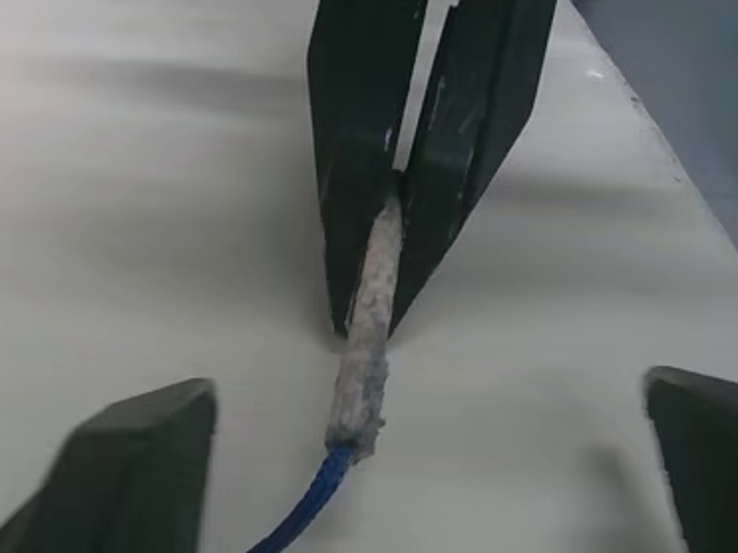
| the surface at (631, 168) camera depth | 17.2 cm |
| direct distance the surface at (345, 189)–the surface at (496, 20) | 3.5 cm |
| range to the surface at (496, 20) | 12.1 cm |
